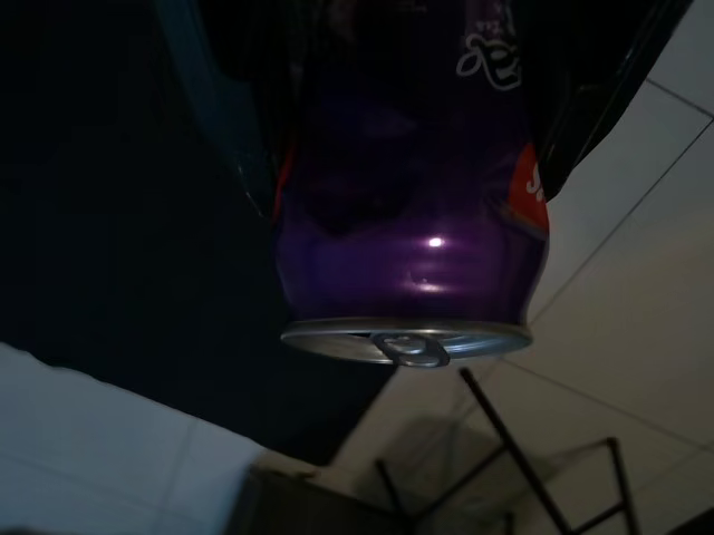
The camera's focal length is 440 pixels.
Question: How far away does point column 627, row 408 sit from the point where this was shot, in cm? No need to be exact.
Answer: about 89 cm

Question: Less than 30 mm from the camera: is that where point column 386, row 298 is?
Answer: no

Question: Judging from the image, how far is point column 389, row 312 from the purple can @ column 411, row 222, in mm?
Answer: about 14 mm

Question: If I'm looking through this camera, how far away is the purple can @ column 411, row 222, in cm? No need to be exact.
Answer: about 7 cm

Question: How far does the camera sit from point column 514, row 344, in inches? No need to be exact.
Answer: about 3 in

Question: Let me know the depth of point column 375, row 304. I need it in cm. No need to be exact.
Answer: about 7 cm

